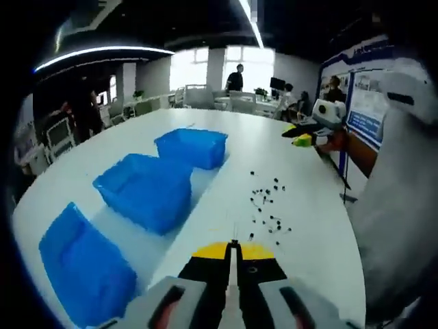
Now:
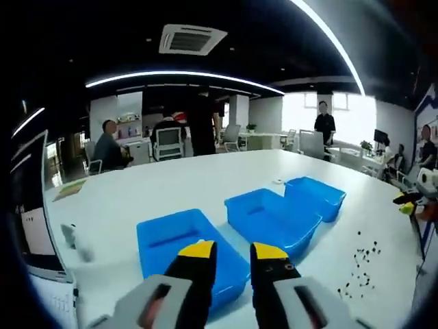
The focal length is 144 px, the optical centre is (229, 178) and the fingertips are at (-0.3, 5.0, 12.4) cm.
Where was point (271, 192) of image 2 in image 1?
[140, 156]
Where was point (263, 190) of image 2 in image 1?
[131, 156]
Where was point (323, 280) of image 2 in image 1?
[211, 238]
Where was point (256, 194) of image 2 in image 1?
[124, 162]
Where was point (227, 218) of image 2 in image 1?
[104, 200]
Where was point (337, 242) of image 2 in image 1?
[224, 189]
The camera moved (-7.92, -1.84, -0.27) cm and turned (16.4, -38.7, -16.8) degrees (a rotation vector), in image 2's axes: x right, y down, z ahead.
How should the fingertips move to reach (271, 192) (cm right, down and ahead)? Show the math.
Same point in image 1: (140, 156)
Lens distortion: too large to triangulate
Depth ≈ 33.5 cm
Right of the camera ≈ 10.1 cm
Down from the camera ≈ 3.6 cm
Offset = (right, down, depth) - fingertips = (10.1, 3.6, 33.5) - (-0.3, 5.0, 12.4) = (10.4, -1.4, 21.1) cm
Between the fingers? no
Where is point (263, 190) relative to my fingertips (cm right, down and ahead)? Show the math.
Same point in image 1: (131, 156)
Lens distortion: too large to triangulate
Depth ≈ 34.8 cm
Right of the camera ≈ 8.6 cm
Down from the camera ≈ 3.2 cm
Offset = (right, down, depth) - fingertips = (8.6, 3.2, 34.8) - (-0.3, 5.0, 12.4) = (8.9, -1.8, 22.4) cm
Between the fingers? no
